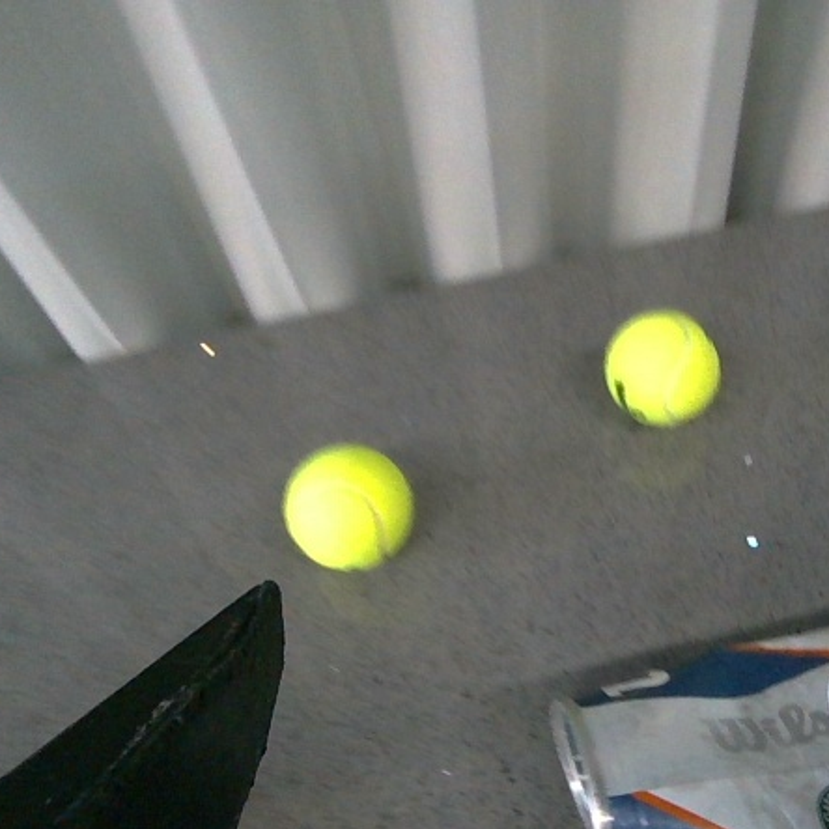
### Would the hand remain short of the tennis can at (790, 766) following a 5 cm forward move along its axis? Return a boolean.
True

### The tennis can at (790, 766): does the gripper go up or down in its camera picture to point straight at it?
down

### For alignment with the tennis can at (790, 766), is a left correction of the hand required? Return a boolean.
False

